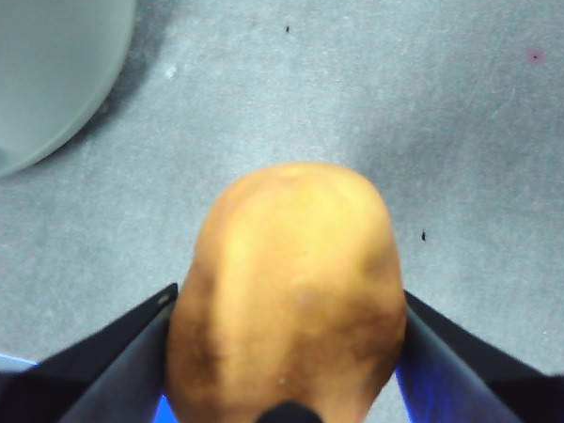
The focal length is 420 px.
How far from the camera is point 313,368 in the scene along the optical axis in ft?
0.275

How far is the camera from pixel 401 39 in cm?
28.1

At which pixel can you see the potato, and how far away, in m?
(289, 289), 0.086 m

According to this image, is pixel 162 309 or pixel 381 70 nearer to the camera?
pixel 162 309

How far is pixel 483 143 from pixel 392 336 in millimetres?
209

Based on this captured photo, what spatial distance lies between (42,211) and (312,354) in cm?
28.5

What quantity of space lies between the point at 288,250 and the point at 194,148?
221 mm

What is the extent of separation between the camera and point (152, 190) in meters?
0.295

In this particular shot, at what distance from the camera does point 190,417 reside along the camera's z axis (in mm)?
92

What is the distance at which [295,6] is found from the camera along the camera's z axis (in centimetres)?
29.4

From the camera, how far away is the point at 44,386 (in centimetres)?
6.5

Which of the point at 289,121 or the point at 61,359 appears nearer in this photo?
the point at 61,359

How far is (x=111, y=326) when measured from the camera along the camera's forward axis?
0.323 feet

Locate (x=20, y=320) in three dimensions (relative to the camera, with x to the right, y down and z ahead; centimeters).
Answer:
(-18.4, 7.6, 30.0)

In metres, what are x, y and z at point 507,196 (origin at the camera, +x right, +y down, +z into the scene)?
(0.139, -0.009, 0.263)

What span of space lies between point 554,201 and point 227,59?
0.230 m

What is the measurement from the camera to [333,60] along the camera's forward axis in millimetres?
286

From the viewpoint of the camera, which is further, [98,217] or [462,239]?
[98,217]
